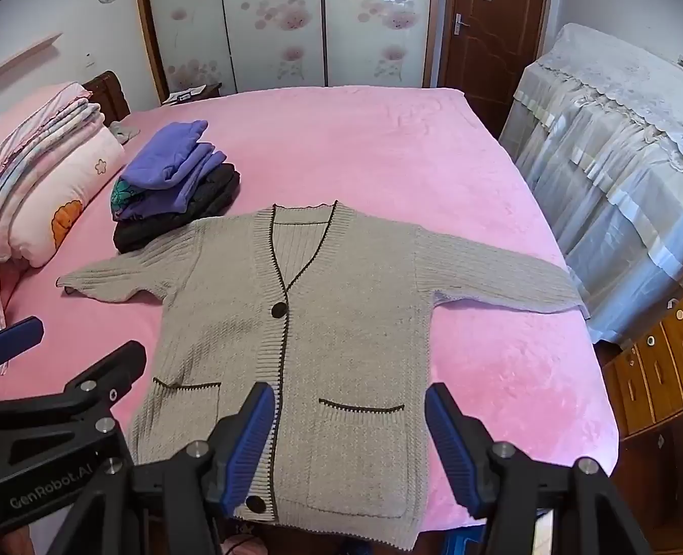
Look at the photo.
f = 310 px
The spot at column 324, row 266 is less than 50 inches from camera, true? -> yes
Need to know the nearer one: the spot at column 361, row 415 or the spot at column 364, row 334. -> the spot at column 361, row 415
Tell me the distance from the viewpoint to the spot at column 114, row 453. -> 2.7 inches
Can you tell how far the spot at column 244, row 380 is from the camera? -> 17.5 inches
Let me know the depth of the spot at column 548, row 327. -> 19.0 inches
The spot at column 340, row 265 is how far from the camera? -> 23.2 inches
